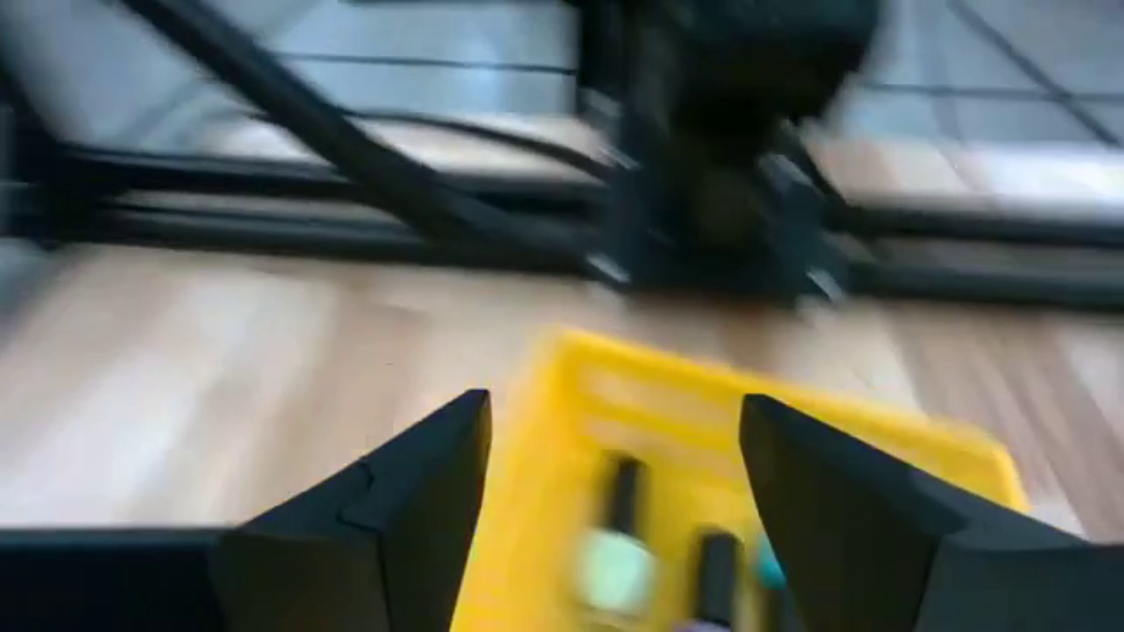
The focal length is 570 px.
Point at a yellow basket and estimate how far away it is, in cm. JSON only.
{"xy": [615, 395], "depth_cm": 21.5}
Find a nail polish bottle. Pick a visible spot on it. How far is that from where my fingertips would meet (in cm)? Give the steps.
Where the fingertips would meet: at (618, 415), depth ~ 10.9 cm
Nail polish bottle: at (720, 545), depth ~ 19.9 cm
Ahead = object depth - fingertip depth = 19.9 - 10.9 = 9.0 cm
Right of the fingertips ~ 4.5 cm
Down from the fingertips ~ 6.1 cm
Straight-line distance = sqrt(ahead**2 + right**2 + down**2) = sqrt(9.0**2 + 4.5**2 + 6.1**2) = 11.8 cm
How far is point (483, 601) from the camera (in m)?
0.17
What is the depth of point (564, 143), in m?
0.41
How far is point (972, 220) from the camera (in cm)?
31.9
